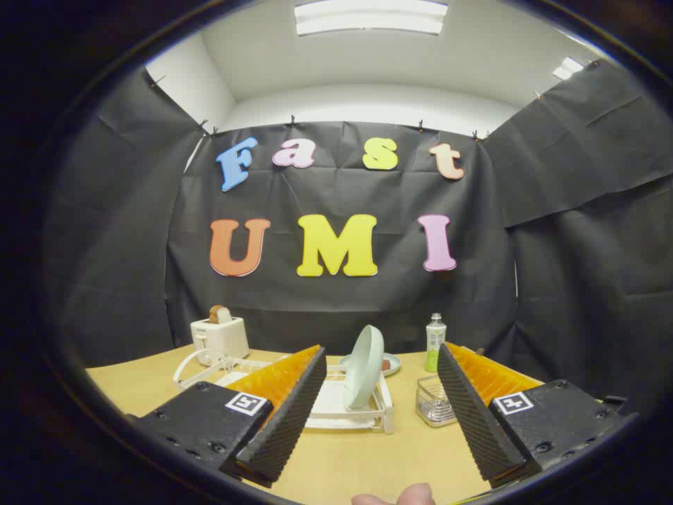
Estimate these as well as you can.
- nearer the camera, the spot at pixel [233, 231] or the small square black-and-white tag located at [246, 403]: the small square black-and-white tag located at [246, 403]
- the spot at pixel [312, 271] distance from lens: 99.3 cm
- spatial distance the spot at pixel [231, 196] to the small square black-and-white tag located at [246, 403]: 119.6 cm
